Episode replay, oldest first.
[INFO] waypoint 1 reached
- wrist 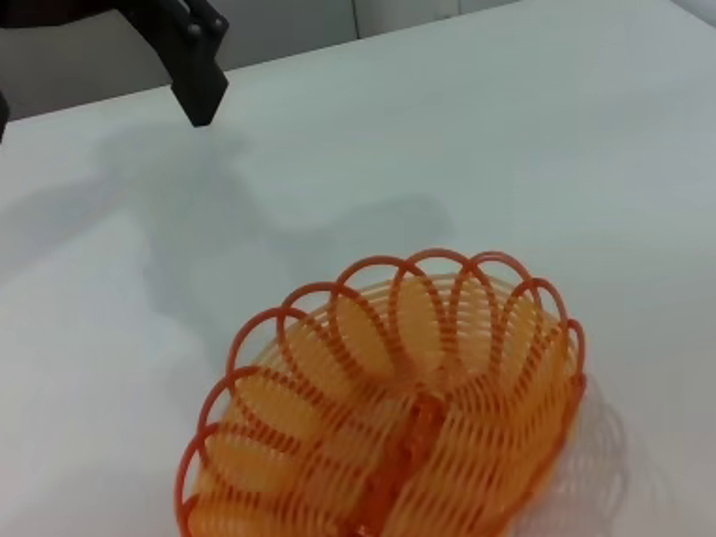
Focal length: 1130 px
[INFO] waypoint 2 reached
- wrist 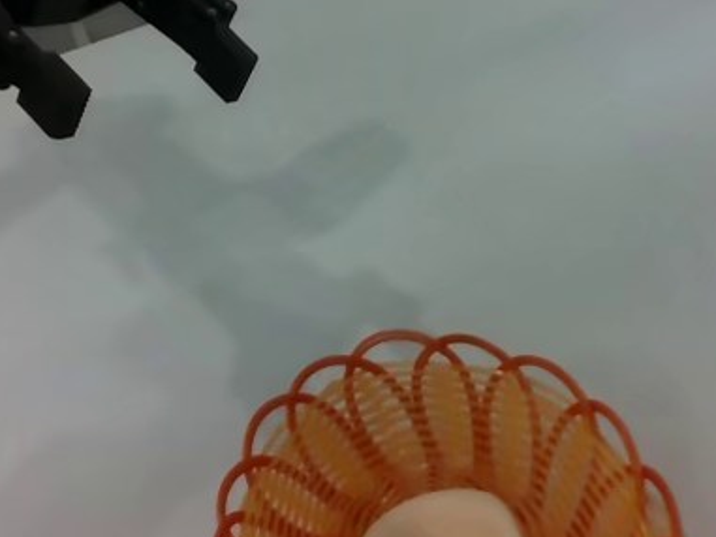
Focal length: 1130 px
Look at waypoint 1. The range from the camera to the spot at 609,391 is 48.2 cm.
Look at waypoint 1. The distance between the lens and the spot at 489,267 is 56.1 cm.
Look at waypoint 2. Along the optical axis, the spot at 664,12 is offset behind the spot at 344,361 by 27.3 cm.
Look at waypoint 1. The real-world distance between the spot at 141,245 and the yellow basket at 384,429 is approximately 20.7 cm.
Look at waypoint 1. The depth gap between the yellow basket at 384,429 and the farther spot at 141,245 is 14.4 cm.
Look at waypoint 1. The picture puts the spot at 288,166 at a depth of 66.6 cm.
